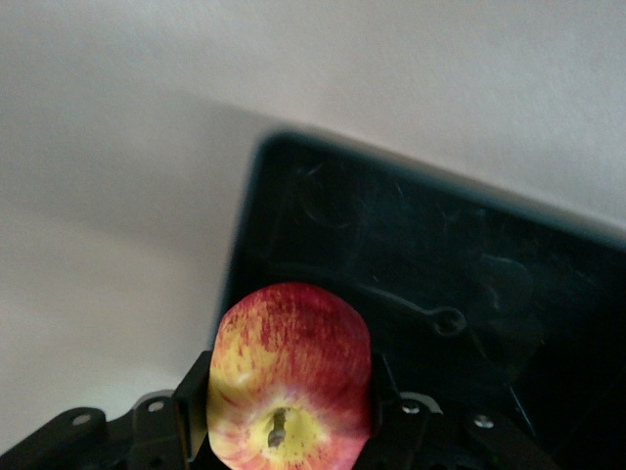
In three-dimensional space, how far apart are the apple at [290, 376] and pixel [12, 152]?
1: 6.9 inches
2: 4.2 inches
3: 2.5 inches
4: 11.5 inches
4
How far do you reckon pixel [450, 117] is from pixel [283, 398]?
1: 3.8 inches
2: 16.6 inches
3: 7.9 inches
3
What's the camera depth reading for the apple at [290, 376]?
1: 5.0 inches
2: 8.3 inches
1
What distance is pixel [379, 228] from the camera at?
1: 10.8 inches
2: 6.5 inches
1
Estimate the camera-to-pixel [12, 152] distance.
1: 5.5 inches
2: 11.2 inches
2
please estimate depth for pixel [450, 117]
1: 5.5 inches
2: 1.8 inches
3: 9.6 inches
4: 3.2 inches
3
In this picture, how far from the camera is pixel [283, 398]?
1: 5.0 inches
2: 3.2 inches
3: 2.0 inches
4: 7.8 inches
1
